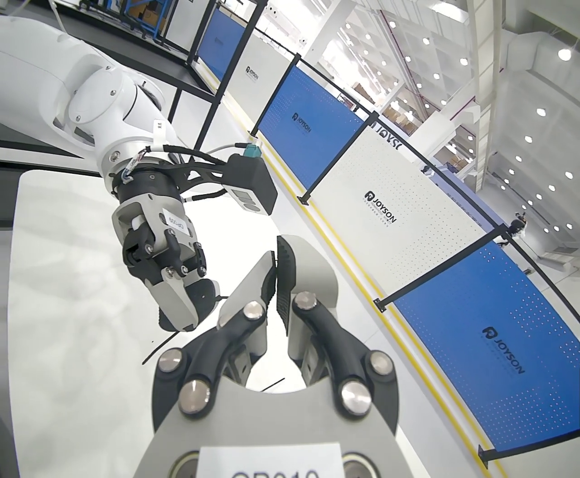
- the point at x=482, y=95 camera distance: 2.8 meters
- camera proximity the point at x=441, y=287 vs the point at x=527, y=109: the point at x=441, y=287
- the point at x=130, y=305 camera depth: 0.3 meters
